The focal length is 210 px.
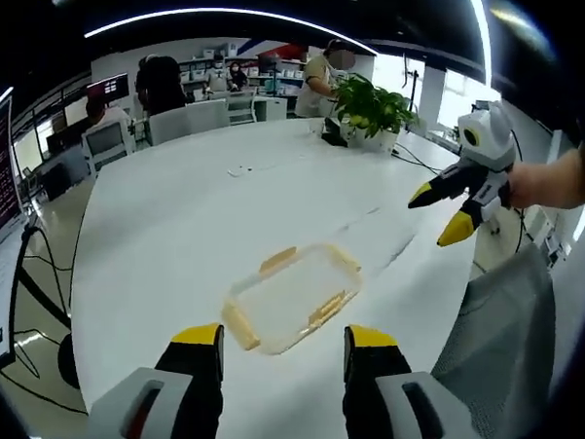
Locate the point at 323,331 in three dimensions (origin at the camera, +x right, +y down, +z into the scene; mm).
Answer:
(39, 136, 224)

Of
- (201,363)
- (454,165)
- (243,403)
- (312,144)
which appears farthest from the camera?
(312,144)

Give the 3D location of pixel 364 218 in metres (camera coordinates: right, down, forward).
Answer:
(0.151, -0.003, 0.415)

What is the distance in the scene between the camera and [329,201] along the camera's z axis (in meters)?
0.455

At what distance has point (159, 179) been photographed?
0.505 meters

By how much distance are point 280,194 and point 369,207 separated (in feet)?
0.670

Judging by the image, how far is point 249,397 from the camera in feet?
0.498

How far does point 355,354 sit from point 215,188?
1.531ft

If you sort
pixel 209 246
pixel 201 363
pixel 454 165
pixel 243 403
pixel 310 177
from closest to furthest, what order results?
1. pixel 201 363
2. pixel 243 403
3. pixel 454 165
4. pixel 209 246
5. pixel 310 177

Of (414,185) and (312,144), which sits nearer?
(414,185)

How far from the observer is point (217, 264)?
0.292 meters

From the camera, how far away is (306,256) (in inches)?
12.55

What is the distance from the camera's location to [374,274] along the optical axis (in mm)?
300

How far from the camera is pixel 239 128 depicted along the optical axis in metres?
0.952

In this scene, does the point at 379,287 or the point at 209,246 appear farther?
the point at 209,246

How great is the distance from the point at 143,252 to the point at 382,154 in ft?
2.926

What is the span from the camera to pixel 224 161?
1.981 feet

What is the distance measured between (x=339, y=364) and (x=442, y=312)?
0.643ft

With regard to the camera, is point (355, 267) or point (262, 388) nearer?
point (262, 388)

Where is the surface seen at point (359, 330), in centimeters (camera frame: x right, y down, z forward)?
(3.7, 5.9, 9.4)

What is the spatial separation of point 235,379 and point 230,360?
0.077ft

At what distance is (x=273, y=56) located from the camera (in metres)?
3.503

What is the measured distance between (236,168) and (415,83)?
238.6 centimetres
